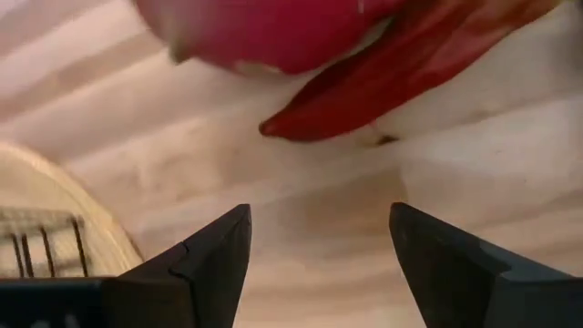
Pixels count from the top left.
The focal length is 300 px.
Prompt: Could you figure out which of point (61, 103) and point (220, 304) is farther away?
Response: point (61, 103)

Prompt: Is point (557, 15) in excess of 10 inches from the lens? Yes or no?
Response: no

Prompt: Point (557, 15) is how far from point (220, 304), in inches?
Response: 6.8 inches

